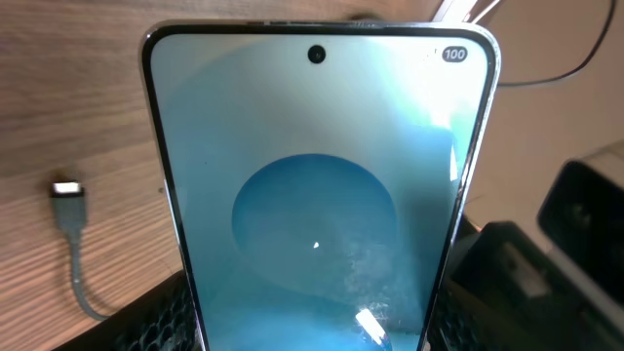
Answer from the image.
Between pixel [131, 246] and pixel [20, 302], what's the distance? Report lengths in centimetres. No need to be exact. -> 5 cm
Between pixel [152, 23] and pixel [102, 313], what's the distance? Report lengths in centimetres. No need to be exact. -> 20 cm
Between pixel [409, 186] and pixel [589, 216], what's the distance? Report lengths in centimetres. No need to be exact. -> 8 cm
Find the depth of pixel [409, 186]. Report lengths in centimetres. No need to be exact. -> 7 cm
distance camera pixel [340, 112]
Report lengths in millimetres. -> 64 mm
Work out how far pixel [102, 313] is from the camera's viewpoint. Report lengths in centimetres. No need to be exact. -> 22 cm
